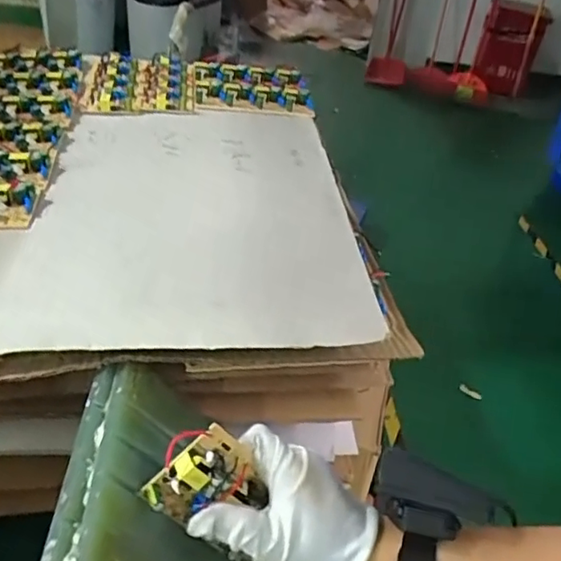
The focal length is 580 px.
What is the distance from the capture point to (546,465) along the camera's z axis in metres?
2.117

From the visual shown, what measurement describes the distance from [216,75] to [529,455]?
76.41 inches

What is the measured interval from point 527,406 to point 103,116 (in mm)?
1984

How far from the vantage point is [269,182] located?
546 mm

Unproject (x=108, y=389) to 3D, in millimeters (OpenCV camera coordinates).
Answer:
(-105, 67, 358)

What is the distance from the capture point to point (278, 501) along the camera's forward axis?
0.344 m

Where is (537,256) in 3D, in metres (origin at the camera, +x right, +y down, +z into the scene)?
(0.998, -0.092, 2.267)

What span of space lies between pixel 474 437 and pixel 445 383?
0.227m

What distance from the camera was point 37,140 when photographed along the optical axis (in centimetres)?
56.1

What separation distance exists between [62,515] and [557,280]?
87.52 inches

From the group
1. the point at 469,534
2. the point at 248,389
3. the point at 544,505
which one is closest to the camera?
the point at 469,534

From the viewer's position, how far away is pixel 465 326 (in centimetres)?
214.2

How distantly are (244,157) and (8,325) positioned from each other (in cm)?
27.9

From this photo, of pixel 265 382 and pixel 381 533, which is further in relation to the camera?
pixel 265 382

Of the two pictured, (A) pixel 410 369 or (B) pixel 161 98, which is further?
(A) pixel 410 369

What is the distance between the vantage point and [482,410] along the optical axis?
2.149 m

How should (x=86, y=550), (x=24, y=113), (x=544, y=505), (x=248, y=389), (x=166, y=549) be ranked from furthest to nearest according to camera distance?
(x=544, y=505)
(x=24, y=113)
(x=248, y=389)
(x=166, y=549)
(x=86, y=550)

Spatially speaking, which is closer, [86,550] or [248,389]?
[86,550]

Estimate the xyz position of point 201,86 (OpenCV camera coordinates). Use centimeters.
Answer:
(-9.1, -22.3, 66.9)

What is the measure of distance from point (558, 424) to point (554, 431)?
0.032 m

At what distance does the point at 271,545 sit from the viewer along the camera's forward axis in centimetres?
33.2

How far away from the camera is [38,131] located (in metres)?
0.559

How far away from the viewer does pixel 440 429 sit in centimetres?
218.4
